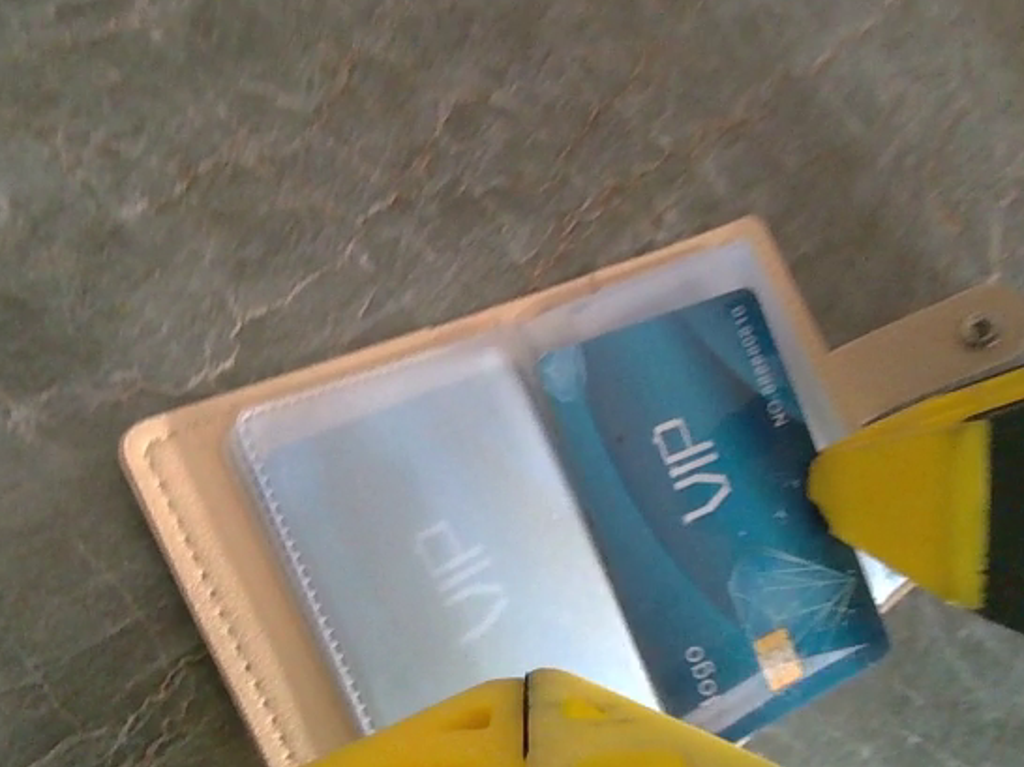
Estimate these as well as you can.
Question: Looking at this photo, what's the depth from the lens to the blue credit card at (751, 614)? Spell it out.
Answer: Fifteen centimetres

